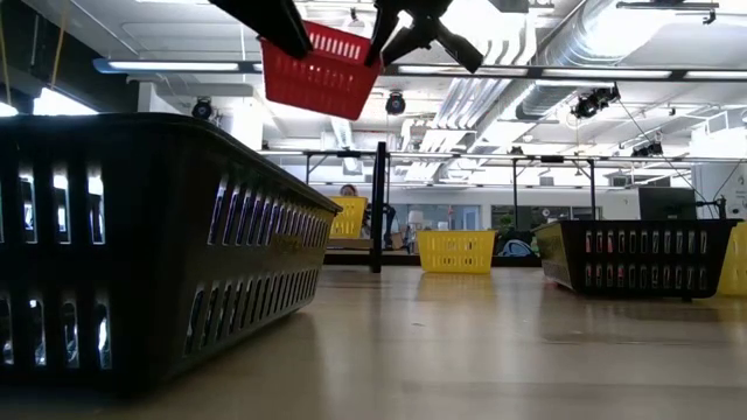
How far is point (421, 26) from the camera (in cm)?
39.9
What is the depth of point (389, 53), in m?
0.40
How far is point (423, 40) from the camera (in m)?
0.39
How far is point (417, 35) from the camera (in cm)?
38.4
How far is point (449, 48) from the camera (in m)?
0.42
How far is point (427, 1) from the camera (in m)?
0.37
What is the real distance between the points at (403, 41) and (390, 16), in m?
0.03
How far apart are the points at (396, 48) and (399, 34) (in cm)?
2.6
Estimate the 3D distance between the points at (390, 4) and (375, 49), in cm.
4.5
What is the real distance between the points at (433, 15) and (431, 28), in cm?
1.7
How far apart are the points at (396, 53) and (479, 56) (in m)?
0.09
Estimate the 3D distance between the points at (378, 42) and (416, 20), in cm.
4.5
